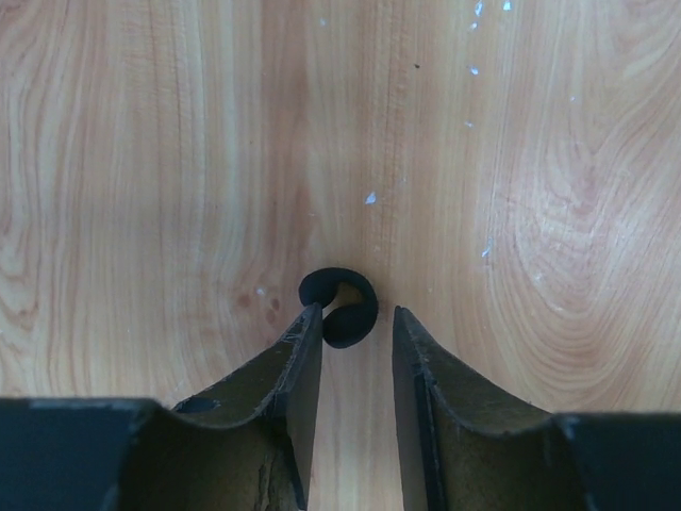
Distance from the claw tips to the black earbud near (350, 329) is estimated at 7 millimeters.
